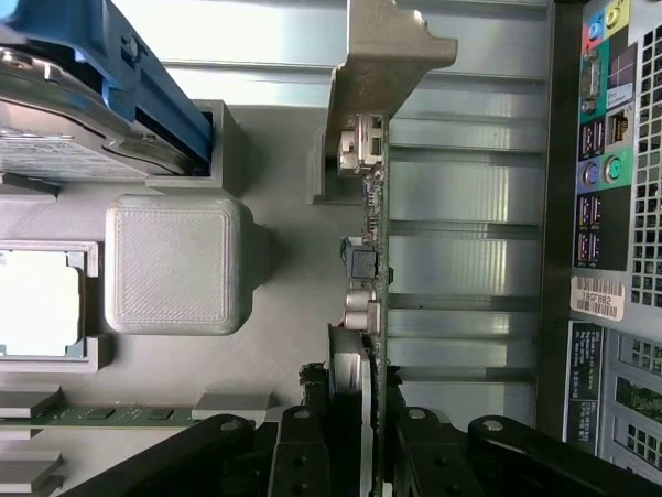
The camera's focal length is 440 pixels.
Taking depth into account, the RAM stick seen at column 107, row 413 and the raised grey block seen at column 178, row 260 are 16.5 cm apart.
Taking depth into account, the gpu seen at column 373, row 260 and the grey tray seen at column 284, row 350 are 11.3 cm apart.
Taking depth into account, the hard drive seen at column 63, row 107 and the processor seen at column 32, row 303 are 14.8 cm apart.
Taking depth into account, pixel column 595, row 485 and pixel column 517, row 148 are 19.1 cm apart.
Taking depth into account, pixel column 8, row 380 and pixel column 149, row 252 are 19.8 cm apart.
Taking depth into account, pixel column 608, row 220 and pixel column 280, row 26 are 18.8 cm apart.
